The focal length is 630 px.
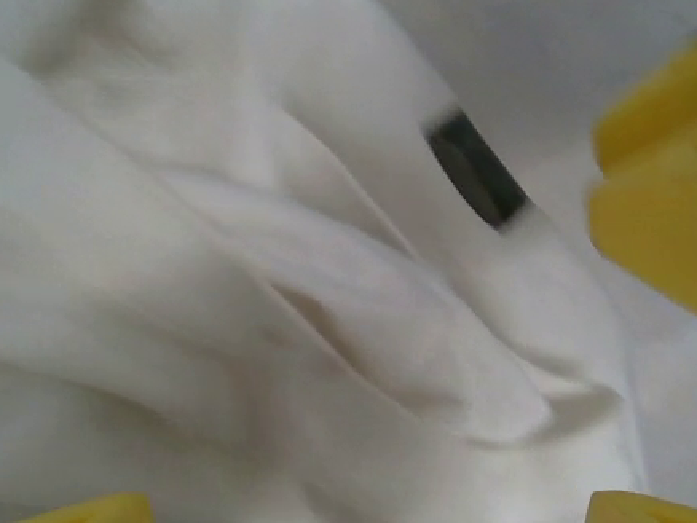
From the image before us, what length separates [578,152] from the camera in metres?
0.253

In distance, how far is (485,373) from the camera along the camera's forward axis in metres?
0.157

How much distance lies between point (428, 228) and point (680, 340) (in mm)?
141

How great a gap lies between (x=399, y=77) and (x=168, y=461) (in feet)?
0.380

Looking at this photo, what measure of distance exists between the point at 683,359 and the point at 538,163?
9.9 cm

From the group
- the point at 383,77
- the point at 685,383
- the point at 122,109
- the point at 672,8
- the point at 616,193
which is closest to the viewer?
the point at 616,193

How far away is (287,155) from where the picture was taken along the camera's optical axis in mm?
155

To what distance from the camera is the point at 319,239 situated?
0.481 feet

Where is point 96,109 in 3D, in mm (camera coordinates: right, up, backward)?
(-58, 35, -147)

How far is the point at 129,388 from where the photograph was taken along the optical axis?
0.461 feet

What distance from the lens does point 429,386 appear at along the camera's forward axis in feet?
0.508

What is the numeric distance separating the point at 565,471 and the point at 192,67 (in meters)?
0.139

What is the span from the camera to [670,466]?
235 millimetres

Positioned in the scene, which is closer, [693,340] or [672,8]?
[693,340]

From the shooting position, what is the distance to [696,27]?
0.945 ft

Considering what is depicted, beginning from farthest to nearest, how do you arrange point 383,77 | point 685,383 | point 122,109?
point 685,383 → point 383,77 → point 122,109

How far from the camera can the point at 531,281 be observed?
0.586ft

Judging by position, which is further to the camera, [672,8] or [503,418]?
[672,8]

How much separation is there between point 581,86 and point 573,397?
5.70 inches

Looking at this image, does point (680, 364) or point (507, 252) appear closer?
point (507, 252)

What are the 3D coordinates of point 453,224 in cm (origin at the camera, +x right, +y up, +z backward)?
(3.0, 1.0, -17.6)

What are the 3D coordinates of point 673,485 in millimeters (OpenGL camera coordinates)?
(126, -87, -234)

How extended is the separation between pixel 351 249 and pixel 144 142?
54 millimetres
